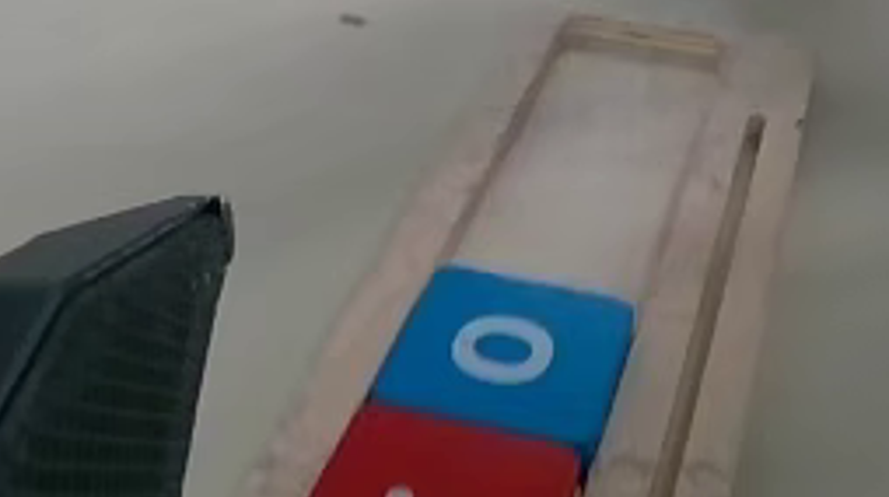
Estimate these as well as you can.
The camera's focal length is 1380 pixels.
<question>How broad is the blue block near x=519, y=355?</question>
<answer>~3.3 centimeters</answer>
